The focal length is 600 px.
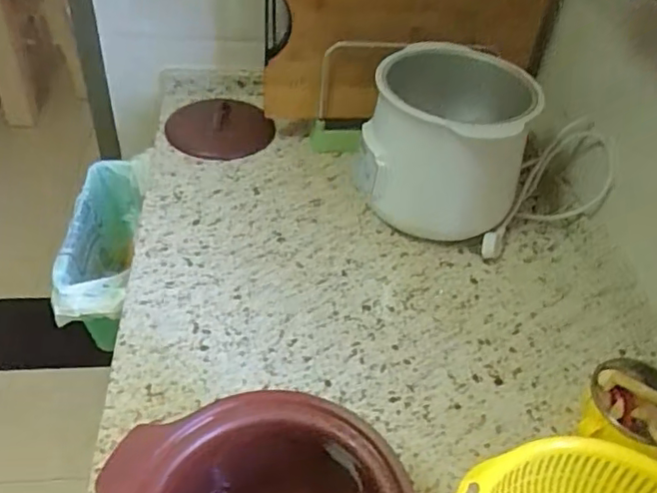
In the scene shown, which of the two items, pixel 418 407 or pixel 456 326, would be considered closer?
pixel 418 407

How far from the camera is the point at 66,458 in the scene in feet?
4.269

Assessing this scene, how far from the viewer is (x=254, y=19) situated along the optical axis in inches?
36.60

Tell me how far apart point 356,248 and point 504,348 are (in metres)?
0.222

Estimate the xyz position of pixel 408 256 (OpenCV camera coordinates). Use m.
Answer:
(0.104, 0.014, 0.775)

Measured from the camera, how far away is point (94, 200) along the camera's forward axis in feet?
3.014

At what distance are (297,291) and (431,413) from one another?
0.701 feet

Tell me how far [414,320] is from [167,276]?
0.298m

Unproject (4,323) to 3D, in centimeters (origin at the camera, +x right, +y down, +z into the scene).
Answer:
(-85.9, 20.5, 158.5)

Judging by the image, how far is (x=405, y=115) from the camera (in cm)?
66.3

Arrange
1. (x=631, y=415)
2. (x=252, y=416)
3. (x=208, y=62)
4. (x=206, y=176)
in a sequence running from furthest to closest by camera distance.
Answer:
(x=208, y=62)
(x=206, y=176)
(x=631, y=415)
(x=252, y=416)

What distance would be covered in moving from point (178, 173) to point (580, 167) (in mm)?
565

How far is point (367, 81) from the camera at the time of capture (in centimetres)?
87.4

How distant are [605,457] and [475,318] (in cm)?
23.5

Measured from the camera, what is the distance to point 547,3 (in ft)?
2.884

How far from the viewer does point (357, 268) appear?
751 mm

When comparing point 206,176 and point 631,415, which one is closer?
point 631,415

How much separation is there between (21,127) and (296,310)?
2.137m

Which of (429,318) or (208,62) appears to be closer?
(429,318)

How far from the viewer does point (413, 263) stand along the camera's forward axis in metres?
0.768

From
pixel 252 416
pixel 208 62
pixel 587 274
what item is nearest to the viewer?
pixel 252 416

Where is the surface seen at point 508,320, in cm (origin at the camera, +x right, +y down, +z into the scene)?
(21.2, 8.7, 70.2)

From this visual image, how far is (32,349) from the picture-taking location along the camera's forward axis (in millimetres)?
1545
